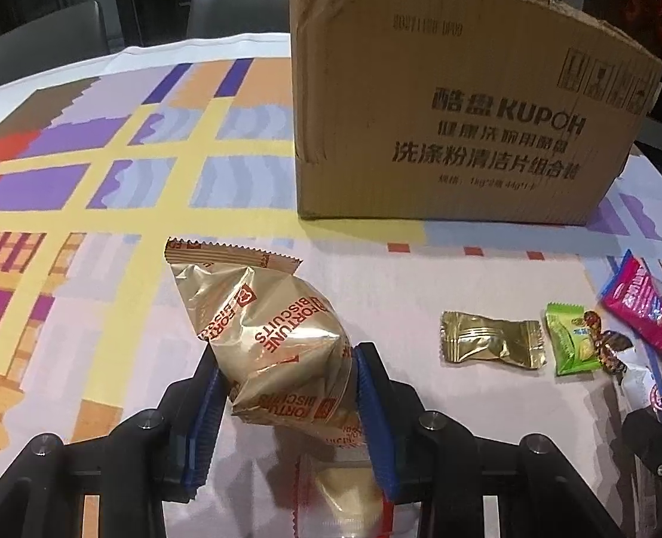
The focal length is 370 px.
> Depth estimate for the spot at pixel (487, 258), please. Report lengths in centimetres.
21.8
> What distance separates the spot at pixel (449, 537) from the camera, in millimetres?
46
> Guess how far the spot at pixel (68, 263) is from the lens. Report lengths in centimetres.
19.6
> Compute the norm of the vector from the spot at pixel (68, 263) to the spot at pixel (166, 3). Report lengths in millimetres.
3398
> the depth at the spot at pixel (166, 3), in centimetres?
235.9
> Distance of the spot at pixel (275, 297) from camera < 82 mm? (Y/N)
N.
